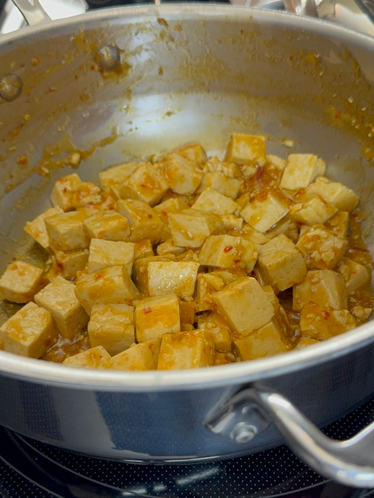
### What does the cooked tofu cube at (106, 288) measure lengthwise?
Looks like 2.6 cm.

